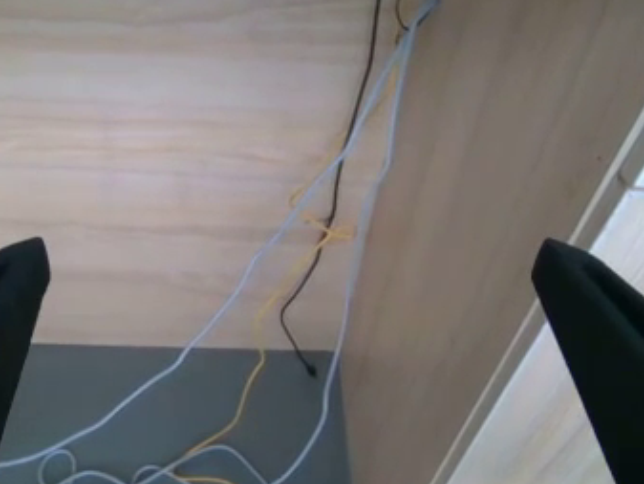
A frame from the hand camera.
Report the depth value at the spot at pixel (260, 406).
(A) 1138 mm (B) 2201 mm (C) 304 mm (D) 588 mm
A

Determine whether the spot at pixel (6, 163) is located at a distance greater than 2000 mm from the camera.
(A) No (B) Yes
A

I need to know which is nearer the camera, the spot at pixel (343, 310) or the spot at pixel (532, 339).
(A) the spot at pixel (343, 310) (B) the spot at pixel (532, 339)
B

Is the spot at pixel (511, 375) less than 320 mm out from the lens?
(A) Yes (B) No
B

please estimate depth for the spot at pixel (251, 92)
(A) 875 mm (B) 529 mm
A

